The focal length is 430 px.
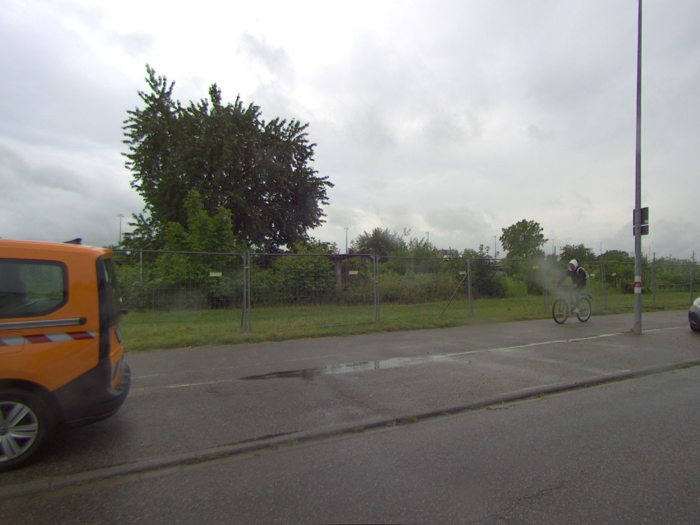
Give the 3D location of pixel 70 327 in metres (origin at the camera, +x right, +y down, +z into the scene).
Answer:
(-2.31, 0.52, 3.66)

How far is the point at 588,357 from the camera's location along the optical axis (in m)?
7.21

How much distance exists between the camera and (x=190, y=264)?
17.7 metres

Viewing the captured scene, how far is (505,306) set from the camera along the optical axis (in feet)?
50.8

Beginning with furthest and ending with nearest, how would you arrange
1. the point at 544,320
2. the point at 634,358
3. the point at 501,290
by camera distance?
1. the point at 501,290
2. the point at 544,320
3. the point at 634,358

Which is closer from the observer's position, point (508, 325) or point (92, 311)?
point (92, 311)

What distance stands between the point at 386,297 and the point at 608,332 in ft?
37.2

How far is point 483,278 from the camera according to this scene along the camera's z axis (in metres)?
24.0

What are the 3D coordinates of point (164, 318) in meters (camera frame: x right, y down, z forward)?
(-5.51, 1.59, 12.99)

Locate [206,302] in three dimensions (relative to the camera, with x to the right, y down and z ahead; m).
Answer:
(-5.43, 1.48, 16.57)

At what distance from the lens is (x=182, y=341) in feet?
28.4

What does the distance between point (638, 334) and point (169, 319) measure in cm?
1212

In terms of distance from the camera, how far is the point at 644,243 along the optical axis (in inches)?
413

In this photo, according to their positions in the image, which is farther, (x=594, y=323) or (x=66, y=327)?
(x=594, y=323)

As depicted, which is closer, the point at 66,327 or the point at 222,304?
the point at 66,327

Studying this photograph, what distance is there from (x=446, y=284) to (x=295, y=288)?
26.5 feet

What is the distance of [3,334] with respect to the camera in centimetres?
342

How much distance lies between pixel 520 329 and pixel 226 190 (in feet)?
56.3

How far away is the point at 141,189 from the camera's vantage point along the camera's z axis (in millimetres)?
23733

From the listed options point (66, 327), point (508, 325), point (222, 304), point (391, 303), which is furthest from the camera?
point (391, 303)

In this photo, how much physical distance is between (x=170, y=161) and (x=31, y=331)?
21.3 meters

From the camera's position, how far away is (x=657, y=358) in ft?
23.7

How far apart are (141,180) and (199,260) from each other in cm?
1042
